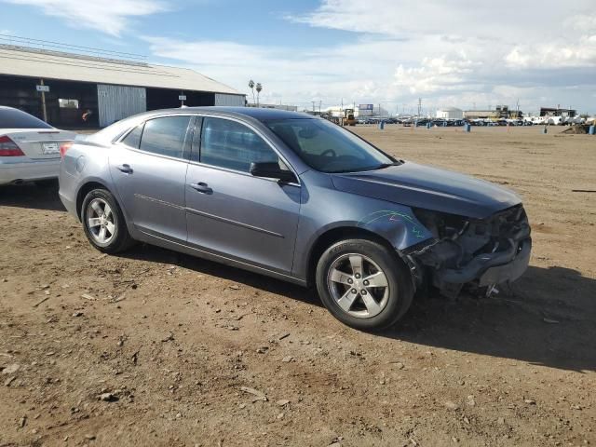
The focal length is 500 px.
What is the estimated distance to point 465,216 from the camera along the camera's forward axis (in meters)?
3.64

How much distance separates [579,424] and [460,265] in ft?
4.07

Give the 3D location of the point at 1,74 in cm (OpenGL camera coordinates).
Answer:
(-2163, 1090, -3634)

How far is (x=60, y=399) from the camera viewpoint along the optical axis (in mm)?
2926

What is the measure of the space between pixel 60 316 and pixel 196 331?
1.15 m

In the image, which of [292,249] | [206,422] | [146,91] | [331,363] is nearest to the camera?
[206,422]

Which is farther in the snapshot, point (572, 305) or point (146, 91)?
point (146, 91)

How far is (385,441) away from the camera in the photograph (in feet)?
8.68

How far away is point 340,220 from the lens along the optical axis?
3830 millimetres

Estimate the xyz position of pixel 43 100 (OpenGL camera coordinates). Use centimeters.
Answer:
(-1958, 949, -3831)

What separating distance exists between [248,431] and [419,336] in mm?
1704

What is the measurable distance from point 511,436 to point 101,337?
2821mm

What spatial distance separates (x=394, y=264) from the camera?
3.65 m

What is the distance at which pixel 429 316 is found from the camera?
4.23 m

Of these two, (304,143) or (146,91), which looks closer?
(304,143)

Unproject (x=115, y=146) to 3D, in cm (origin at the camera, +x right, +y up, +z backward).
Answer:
(-195, 82, -535)

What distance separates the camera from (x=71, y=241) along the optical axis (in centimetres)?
609

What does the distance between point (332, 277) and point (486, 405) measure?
144cm

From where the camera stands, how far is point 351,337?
12.5ft

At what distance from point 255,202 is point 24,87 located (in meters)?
42.5

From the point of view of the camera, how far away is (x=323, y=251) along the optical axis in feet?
13.4

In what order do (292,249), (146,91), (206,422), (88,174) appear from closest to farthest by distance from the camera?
(206,422)
(292,249)
(88,174)
(146,91)
